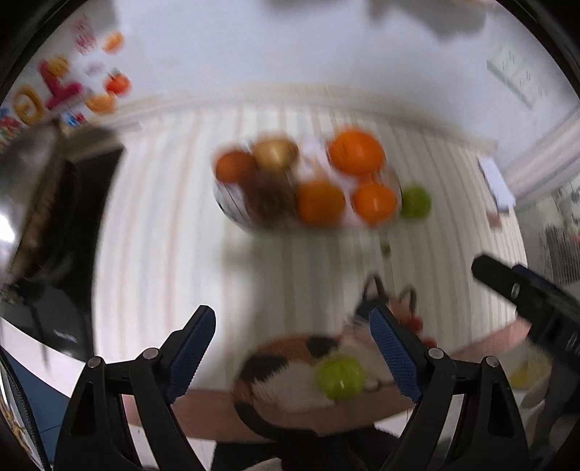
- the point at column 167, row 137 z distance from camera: 32.5 centimeters
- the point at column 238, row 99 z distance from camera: 33.5 centimeters
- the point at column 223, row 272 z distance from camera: 27.4 centimeters
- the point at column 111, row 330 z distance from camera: 22.9 centimeters
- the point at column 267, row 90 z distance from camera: 32.6 centimeters
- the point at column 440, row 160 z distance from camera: 38.6 centimeters
